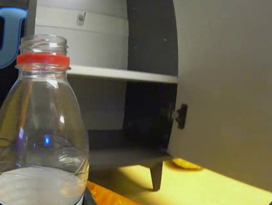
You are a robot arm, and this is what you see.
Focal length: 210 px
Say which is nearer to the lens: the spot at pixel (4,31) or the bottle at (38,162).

the bottle at (38,162)

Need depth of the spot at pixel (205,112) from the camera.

around 435 mm

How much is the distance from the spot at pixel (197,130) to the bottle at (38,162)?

around 410 mm

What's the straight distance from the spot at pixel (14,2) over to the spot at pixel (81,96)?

around 529 mm

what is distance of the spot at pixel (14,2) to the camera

around 636 mm

